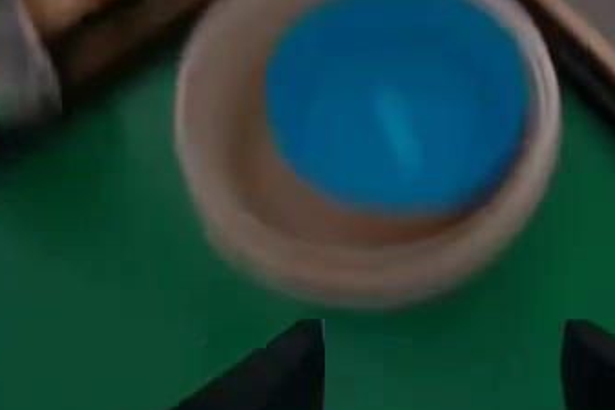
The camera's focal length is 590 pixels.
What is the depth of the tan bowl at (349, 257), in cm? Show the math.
True size ≈ 18.1 cm
Opposite edges: (176, 126), (559, 126)
Size in pixels = 559 − 176 = 383 px
Depth = focal length × true size / size in pixels = 590 × 18.1 / 383 = 27.9 cm
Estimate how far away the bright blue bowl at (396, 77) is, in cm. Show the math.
True size ≈ 12.7 cm
Opposite edges: (265, 98), (528, 98)
Size in pixels = 528 − 265 = 263 px
Depth = focal length × true size / size in pixels = 590 × 12.7 / 263 = 28.5 cm
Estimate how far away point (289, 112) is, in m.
0.285
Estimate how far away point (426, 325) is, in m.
0.345
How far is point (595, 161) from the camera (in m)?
0.363
